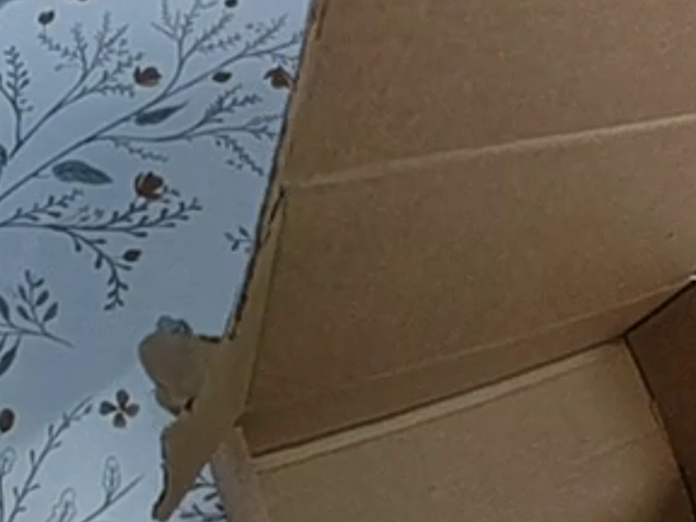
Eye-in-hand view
What's the range from the camera to pixel 651,499? No need to be exact.
12 inches
What's the range from the camera to pixel 153,300? No need to be exact.
11 inches
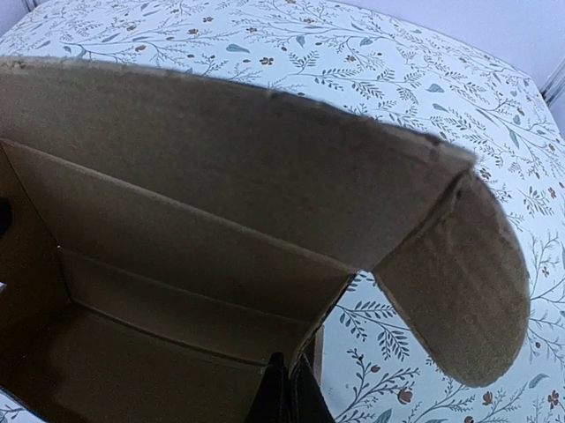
What's the range from the camera to pixel 406,362? No need to be exact.
7 inches
What's the range from the camera to pixel 191,411? No need to be exact.
6 inches
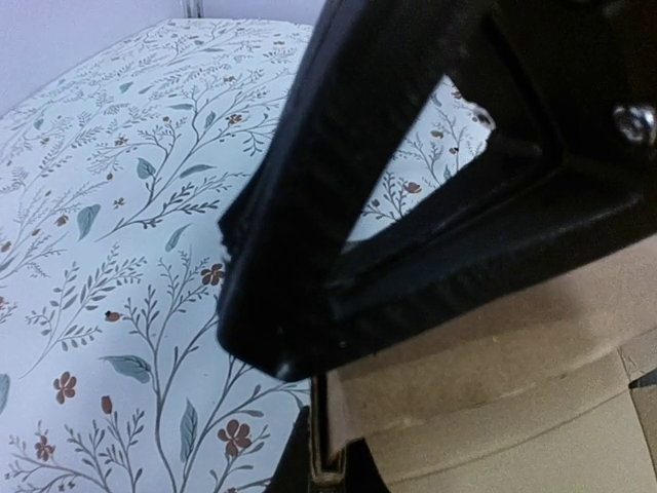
What's the range from the camera to pixel 198,430? No need to be exact.
5 inches
What's the range from the camera to pixel 121,330? No need to be exact.
6 inches
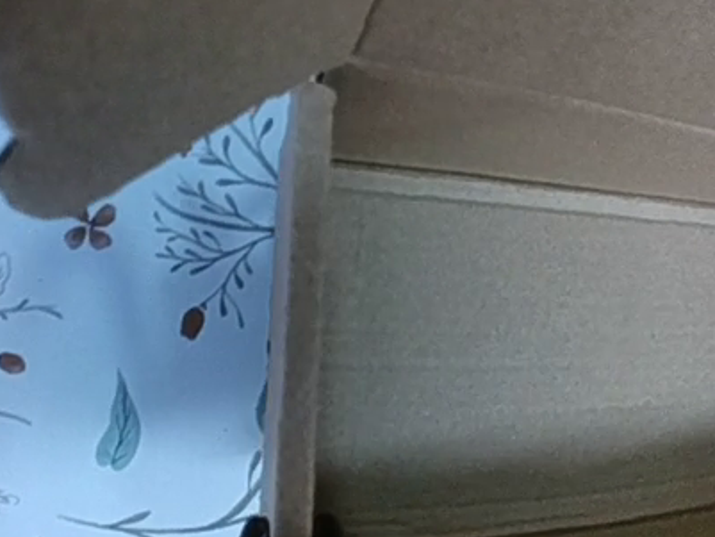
What's the range from the camera to pixel 150,371? No need to be exact.
6 inches
What's the range from the camera to pixel 430,455? No need to be exact.
5 inches
